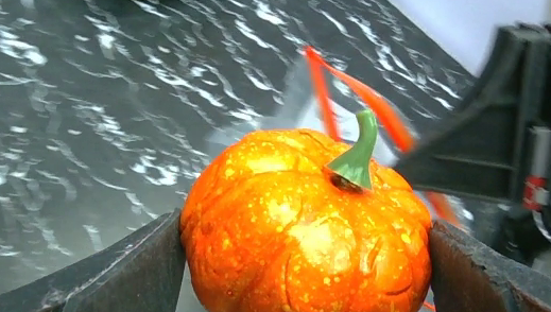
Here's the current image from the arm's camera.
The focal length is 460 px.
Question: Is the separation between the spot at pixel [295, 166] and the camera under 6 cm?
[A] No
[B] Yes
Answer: [A]

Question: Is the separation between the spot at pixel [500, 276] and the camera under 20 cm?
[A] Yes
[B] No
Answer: [A]

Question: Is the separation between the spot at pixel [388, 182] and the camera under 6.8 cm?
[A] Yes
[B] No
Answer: [B]

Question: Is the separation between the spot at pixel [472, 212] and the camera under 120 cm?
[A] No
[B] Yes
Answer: [B]

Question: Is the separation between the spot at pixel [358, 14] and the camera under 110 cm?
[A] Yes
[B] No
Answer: [A]

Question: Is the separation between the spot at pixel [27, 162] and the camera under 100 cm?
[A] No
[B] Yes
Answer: [B]

